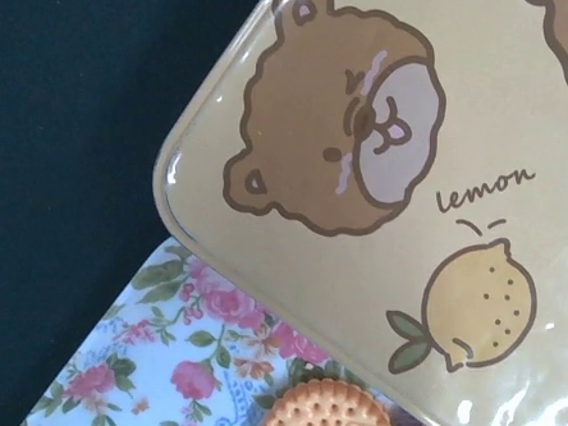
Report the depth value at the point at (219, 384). Along the camera's viewing axis, the point at (219, 384) is 7.9 in out.
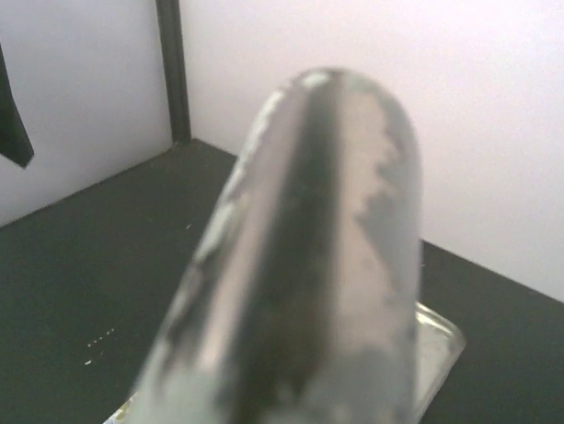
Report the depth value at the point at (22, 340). Along the camera's viewing axis, the point at (22, 340) is 16.1 in out.
